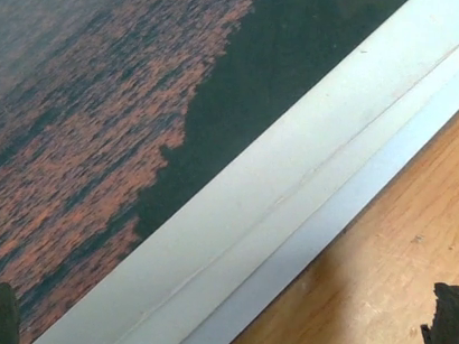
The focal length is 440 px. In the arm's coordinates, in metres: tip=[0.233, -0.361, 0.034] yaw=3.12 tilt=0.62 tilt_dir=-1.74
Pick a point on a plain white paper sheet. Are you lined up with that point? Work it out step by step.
Plain white paper sheet: pixel (346, 198)
Going straight down, the gripper lands at: (209, 288)
Gap right in the picture: about 0.039 m
Gap up in the picture: about 0.027 m
Picture right, in the arm's axes = (cos(yaw), sin(yaw)) = (cos(3.12), sin(3.12)) = (-1.000, 0.022)
Picture up, in the arm's axes = (-sin(yaw), cos(yaw)) = (-0.022, -1.000)
Move = gap right * picture right + gap up * picture up = 0.039 * (-1.000, 0.022) + 0.027 * (-0.022, -1.000) = (-0.040, -0.026) m
Goal = tip + move = (0.233, -0.361) + (-0.040, -0.026) = (0.193, -0.387) m
Length of the move = sqrt((-0.040)^2 + (-0.026)^2) = 0.048 m
Lined up (within 0.02 m)? 0.048 >= 0.02, so no
